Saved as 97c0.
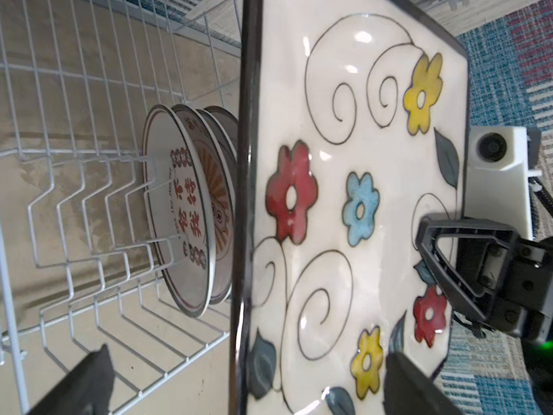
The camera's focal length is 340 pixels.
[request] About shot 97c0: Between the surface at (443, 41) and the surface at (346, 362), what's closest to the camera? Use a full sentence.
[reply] Of the surface at (443, 41) and the surface at (346, 362), the lower depth value goes to the surface at (346, 362).
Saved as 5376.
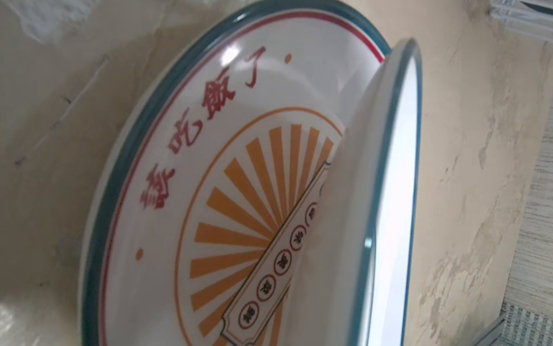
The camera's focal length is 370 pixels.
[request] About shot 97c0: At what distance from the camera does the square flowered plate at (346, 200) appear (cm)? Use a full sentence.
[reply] The camera depth at the square flowered plate at (346, 200) is 15.6 centimeters.
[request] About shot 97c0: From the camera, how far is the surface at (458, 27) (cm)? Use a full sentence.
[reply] The depth of the surface at (458, 27) is 66.4 centimeters.
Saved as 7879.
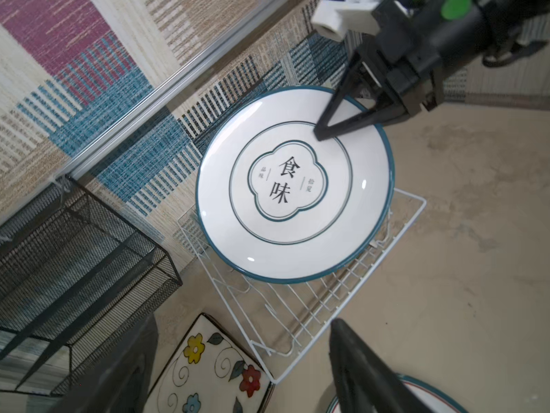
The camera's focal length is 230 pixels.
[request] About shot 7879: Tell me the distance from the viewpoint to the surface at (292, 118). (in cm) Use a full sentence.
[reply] The surface at (292, 118) is at a depth of 26.1 centimeters.
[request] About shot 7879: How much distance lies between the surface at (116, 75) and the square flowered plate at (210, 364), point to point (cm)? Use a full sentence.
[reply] Between the surface at (116, 75) and the square flowered plate at (210, 364), the distance is 55.4 centimeters.
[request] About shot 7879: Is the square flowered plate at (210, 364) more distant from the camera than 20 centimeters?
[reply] yes
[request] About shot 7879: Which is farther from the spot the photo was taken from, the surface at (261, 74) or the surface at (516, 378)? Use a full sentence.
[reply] Between the surface at (261, 74) and the surface at (516, 378), the object deeper in the scene is the surface at (261, 74).
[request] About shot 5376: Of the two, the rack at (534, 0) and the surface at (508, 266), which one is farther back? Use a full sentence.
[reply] Between the surface at (508, 266) and the rack at (534, 0), the one that lies farther from the camera is the surface at (508, 266).
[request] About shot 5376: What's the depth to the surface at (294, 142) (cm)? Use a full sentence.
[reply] In camera coordinates, the surface at (294, 142) has a depth of 16.3 centimeters.
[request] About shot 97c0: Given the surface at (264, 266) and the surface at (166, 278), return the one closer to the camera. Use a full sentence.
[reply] Of the surface at (264, 266) and the surface at (166, 278), nearest the camera position is the surface at (264, 266).
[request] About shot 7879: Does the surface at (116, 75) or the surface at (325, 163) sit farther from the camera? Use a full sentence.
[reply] Looking at the surface at (116, 75) and the surface at (325, 163), the one further back is the surface at (116, 75).
